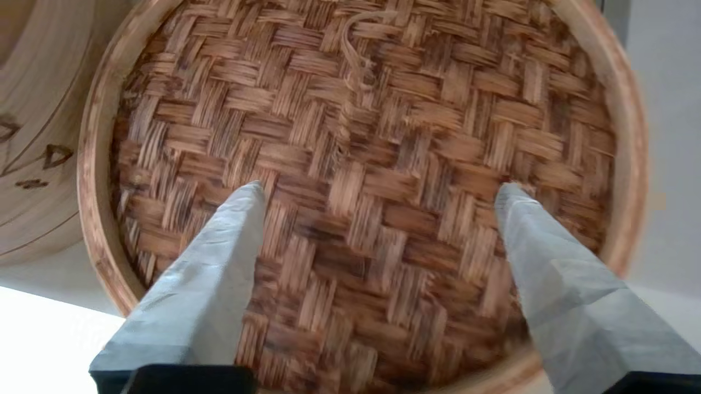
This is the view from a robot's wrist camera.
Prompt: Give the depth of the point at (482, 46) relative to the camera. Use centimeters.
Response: 18.5 centimeters

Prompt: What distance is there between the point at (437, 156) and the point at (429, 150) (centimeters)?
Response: 0.5 centimeters

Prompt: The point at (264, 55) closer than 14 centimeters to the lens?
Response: no

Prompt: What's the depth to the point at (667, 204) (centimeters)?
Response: 28.1 centimeters

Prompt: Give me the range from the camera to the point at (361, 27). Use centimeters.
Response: 19.2 centimeters

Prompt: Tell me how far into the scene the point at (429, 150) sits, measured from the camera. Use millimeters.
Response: 178 millimeters

